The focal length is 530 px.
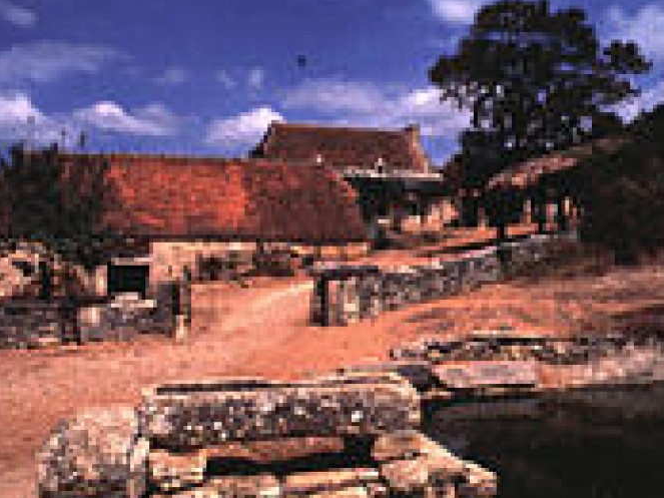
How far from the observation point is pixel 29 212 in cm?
1402

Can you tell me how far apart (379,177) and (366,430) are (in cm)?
3211

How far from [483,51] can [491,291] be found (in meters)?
19.3

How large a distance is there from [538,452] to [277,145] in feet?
112

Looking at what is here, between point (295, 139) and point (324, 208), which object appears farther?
point (295, 139)

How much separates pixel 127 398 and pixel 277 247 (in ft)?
47.6

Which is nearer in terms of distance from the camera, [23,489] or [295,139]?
[23,489]

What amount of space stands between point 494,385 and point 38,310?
10.8 meters

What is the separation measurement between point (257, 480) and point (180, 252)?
17.9 meters

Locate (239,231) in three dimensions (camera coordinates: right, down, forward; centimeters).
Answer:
(-392, -73, 2271)

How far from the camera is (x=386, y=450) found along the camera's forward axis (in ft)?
15.8

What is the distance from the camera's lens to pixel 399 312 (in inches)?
525

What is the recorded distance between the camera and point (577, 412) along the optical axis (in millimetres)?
8130

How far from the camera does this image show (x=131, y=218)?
21252 mm

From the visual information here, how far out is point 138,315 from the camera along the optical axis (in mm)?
13739

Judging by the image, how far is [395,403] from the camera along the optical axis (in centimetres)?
493

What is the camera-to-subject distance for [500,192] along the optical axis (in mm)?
21092

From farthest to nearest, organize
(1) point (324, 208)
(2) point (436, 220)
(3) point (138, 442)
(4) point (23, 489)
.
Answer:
1. (2) point (436, 220)
2. (1) point (324, 208)
3. (4) point (23, 489)
4. (3) point (138, 442)

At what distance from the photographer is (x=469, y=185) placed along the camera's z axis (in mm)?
29827

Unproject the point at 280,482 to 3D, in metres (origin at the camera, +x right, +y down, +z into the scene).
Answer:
(-0.44, 2.03, 4.60)

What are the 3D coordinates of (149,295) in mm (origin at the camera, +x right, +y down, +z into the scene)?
(-4927, 1248, 14482)

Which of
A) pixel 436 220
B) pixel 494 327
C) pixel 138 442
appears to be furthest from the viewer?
pixel 436 220

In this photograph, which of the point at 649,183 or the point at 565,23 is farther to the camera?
the point at 565,23
